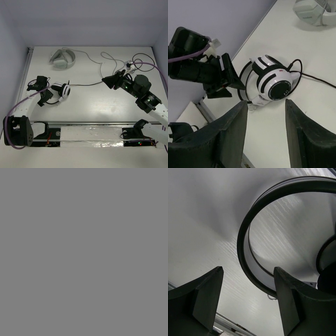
Work out how far the gripper fingertips are from the headphones seen at (274, 81). (Unit: cm)
=> 31.2 cm.
